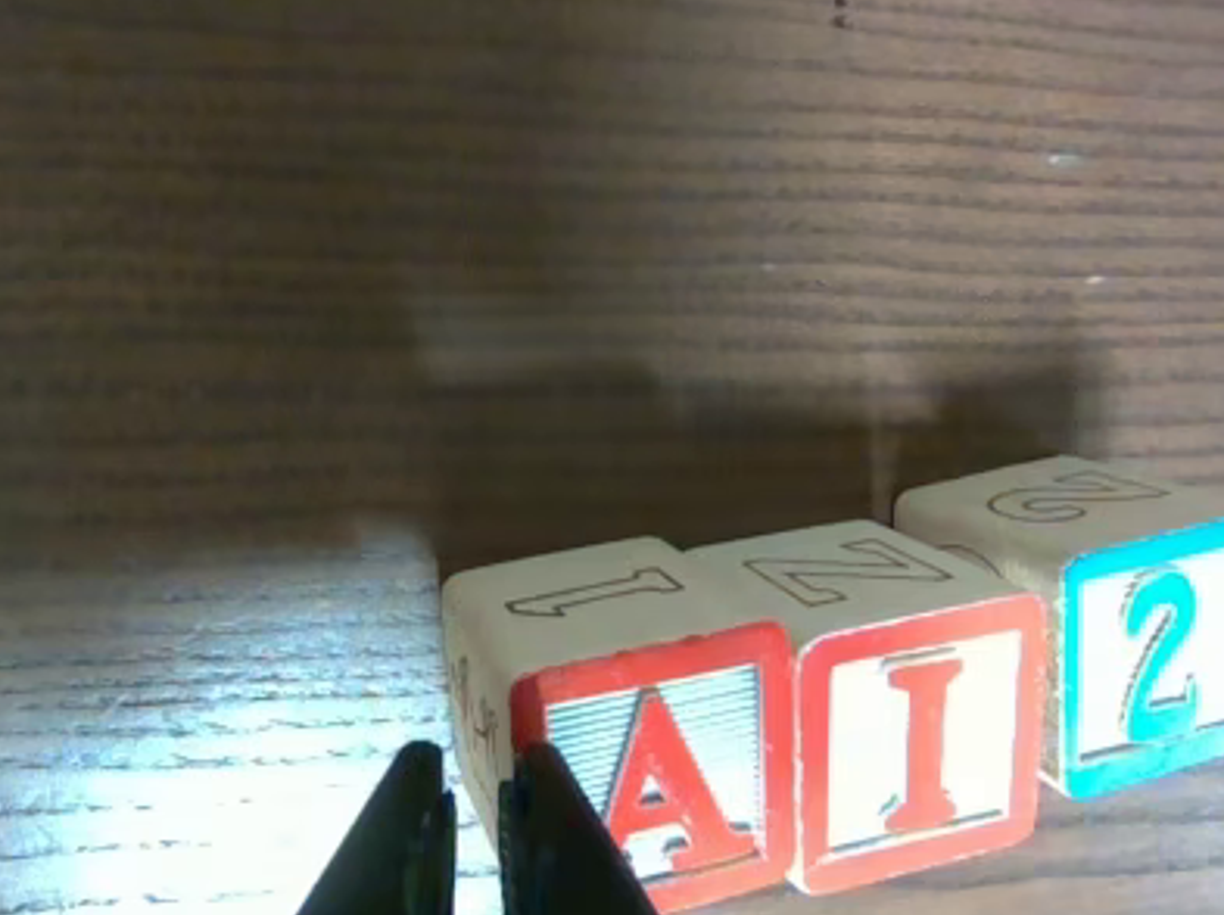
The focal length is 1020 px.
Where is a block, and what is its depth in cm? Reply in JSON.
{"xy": [1141, 552], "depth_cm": 10.9}
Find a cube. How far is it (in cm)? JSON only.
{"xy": [914, 630], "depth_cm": 10.2}
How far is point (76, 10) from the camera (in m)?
0.10
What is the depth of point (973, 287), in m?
0.13
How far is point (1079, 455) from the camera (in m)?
0.14
